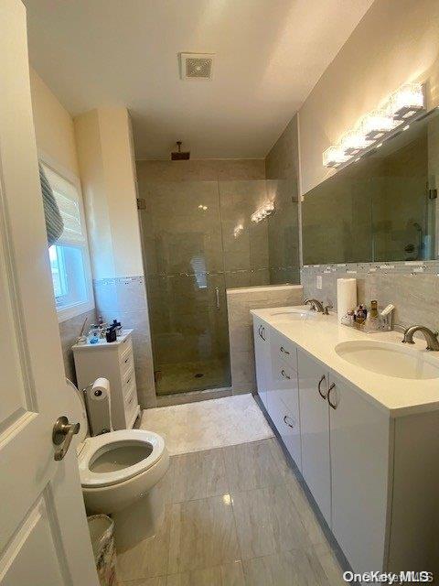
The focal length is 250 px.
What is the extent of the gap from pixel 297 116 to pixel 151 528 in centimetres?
307

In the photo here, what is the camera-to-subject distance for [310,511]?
1.32 metres

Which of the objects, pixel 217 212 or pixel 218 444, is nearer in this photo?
pixel 218 444

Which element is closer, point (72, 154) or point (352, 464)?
point (352, 464)

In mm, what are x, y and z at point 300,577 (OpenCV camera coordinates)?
(335, 1177, 1054)

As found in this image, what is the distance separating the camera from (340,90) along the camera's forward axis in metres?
1.66

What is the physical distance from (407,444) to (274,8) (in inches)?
80.4

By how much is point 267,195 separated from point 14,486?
2.90 metres

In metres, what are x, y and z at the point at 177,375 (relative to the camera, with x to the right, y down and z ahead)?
(-0.46, 0.91, 2.79)

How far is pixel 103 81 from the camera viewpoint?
1.76 meters

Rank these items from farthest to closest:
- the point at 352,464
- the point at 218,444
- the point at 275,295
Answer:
the point at 275,295, the point at 218,444, the point at 352,464

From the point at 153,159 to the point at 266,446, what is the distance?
10.1 ft

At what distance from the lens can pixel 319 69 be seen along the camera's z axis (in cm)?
176

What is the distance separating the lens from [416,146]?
119 cm

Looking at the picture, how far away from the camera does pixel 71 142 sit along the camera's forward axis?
2082 millimetres

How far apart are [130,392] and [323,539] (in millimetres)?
1534

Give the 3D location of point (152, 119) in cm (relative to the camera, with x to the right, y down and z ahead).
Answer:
(-59, -151, 221)

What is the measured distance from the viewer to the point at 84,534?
760mm

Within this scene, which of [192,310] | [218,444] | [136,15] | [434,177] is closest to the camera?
[434,177]

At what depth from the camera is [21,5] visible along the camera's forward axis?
0.64m

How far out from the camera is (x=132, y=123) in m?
2.24

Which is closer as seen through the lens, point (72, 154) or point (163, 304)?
point (72, 154)

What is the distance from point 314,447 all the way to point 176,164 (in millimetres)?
3054
